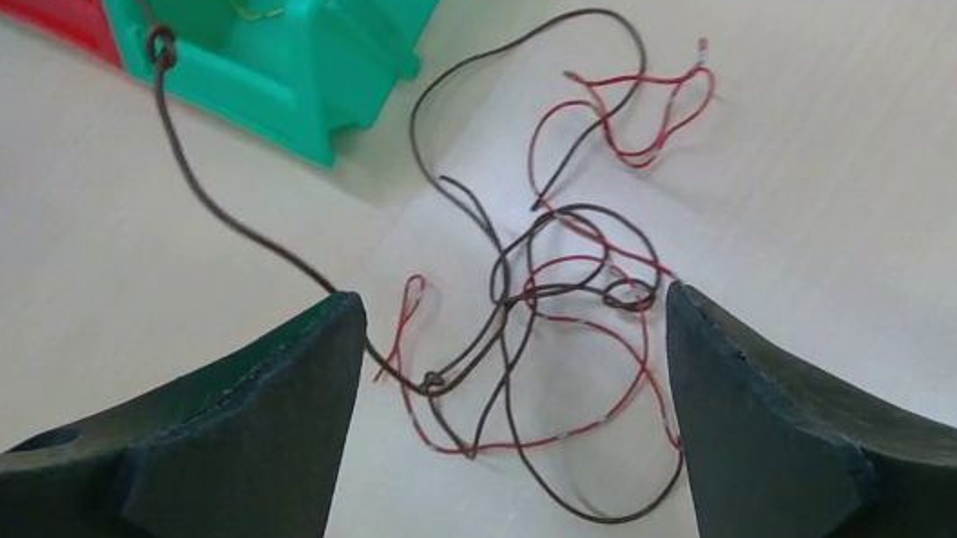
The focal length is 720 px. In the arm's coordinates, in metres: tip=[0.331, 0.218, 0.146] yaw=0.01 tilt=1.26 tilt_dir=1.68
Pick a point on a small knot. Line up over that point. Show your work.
Small knot: pixel (162, 38)
Spot straight below the gripper: (615, 379)
Offset right in the image ≈ -0.174 m
Offset up in the image ≈ 0.139 m
Image right, in the arm's axes = (cos(yaw), sin(yaw)) = (cos(0.01), sin(0.01)) = (1.000, 0.010)
Image up, in the arm's axes = (-sin(yaw), cos(yaw)) = (-0.010, 1.000)
Move = offset right × image right + offset up × image up = -0.174 × (1.000, 0.010) + 0.139 × (-0.010, 1.000) = (-0.175, 0.137) m
Target = tip + move = (0.331, 0.218) + (-0.175, 0.137) = (0.156, 0.355) m
Distance to move = √((-0.175)² + 0.137²) = 0.222 m
Lined up already (within 0.02 m)? 0.222 ≥ 0.02, so no
